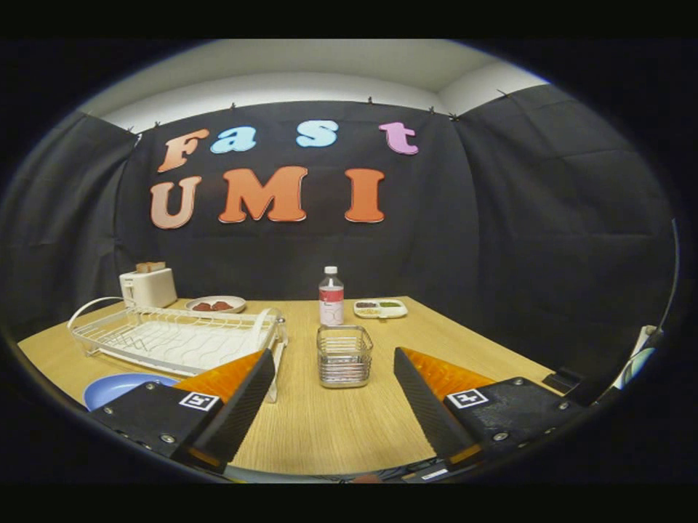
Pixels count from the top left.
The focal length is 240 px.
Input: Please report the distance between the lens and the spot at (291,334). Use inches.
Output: It's 21 inches away.
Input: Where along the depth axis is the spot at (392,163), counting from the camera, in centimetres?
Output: Roughly 91 centimetres.
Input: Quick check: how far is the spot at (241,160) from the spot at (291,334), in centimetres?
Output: Best guess: 80 centimetres.
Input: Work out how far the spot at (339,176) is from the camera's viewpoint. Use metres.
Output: Approximately 0.88 metres.
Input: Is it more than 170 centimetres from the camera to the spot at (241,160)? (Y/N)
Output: N.
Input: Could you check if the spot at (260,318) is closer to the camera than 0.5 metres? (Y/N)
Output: Y.
